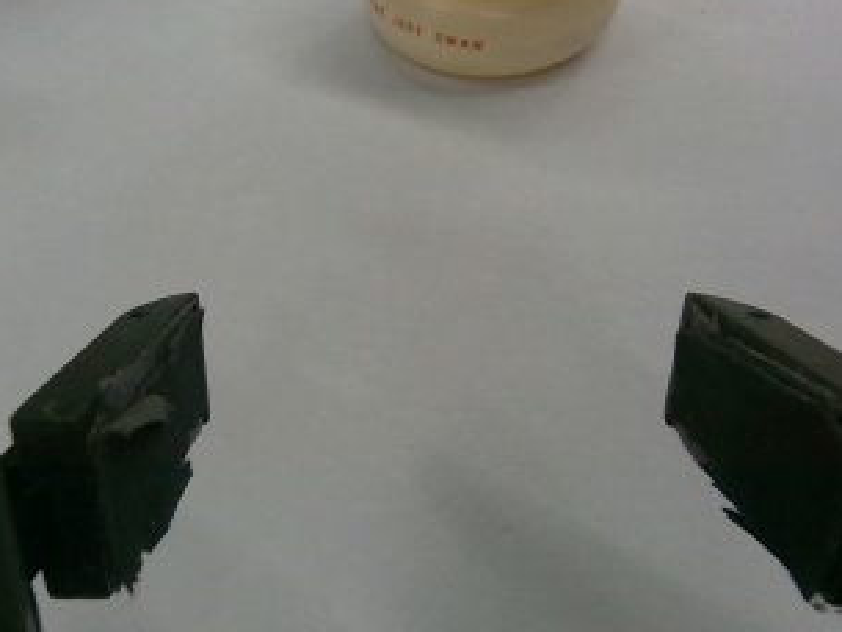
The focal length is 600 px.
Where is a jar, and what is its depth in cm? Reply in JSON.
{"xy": [492, 20], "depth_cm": 21.0}
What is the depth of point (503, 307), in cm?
17.4
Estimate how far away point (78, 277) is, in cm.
19.3
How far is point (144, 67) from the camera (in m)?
0.260
